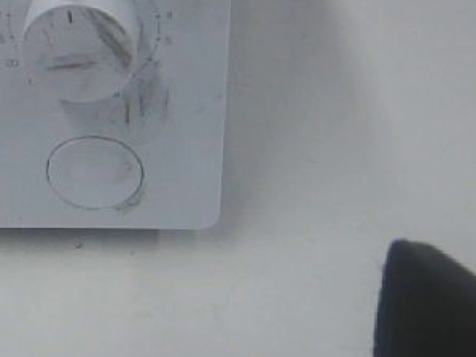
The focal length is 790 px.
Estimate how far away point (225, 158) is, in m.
0.370
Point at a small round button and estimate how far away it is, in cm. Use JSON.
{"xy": [94, 174], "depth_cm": 29.2}
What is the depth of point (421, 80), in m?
0.421
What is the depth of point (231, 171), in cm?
36.2
